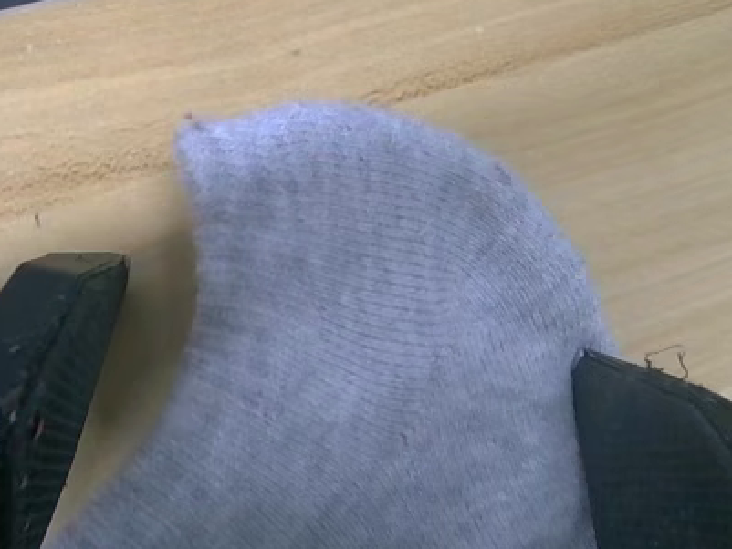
From the lens, the spot at (488, 30) is about 13.1 cm away.
Along the camera's viewing axis, the spot at (274, 327) is 9.5 cm out.
The spot at (156, 546) has a depth from the camera of 8.4 cm.
The spot at (227, 41) sits 11.9 cm from the camera.
